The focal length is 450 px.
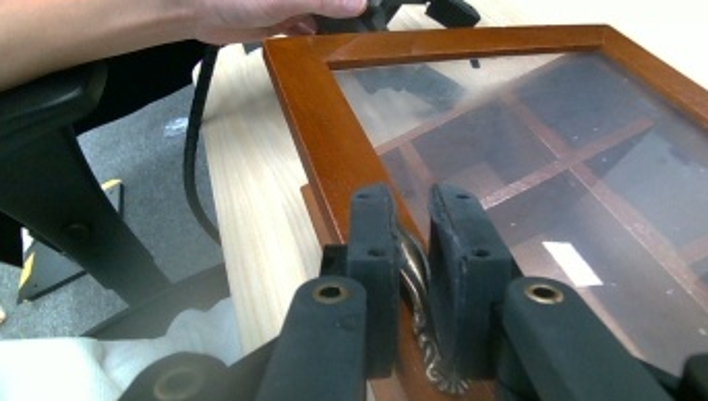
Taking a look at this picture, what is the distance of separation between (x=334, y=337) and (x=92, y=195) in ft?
1.460

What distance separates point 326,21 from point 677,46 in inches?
9.56

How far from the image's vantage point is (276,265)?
0.994 feet

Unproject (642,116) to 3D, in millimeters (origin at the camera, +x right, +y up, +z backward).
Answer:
(154, 45, -232)

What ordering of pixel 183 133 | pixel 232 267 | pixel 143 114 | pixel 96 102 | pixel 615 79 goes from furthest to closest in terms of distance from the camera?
pixel 143 114
pixel 183 133
pixel 96 102
pixel 232 267
pixel 615 79

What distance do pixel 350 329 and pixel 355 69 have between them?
0.193 meters

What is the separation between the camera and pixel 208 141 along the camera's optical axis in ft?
1.328

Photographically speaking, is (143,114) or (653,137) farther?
(143,114)

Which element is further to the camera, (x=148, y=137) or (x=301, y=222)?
(x=148, y=137)

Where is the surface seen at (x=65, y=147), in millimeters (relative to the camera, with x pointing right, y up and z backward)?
(-245, 45, -388)

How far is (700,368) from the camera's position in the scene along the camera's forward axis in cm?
5.5

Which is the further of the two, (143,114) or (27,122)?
(143,114)

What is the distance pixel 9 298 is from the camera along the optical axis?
1417mm

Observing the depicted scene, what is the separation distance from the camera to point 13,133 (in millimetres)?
335

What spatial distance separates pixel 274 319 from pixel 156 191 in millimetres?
1376

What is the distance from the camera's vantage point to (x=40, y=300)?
1.372m

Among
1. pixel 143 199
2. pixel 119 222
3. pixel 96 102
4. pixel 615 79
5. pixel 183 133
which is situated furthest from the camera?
pixel 183 133

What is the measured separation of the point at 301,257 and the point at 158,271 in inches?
12.33

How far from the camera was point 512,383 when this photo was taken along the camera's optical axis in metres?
0.073

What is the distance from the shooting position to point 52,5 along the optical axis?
317 mm

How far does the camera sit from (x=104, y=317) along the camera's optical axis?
4.141 feet

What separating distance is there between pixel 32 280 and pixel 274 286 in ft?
4.849

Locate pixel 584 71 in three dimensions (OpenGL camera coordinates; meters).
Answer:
(0.138, 0.077, -0.261)
